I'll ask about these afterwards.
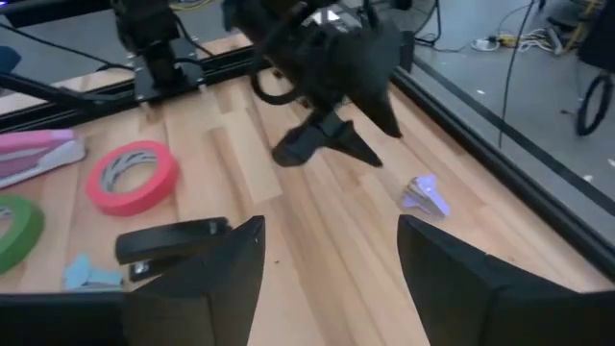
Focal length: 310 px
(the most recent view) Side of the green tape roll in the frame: left.
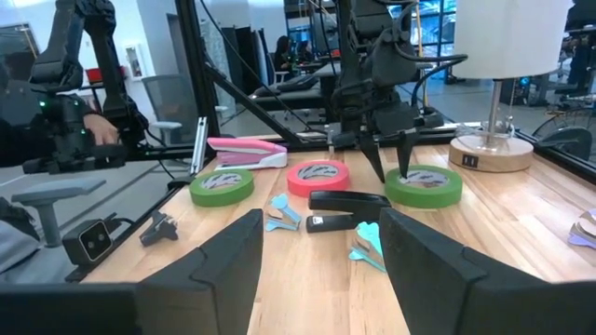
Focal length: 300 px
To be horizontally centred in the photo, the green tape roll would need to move left.
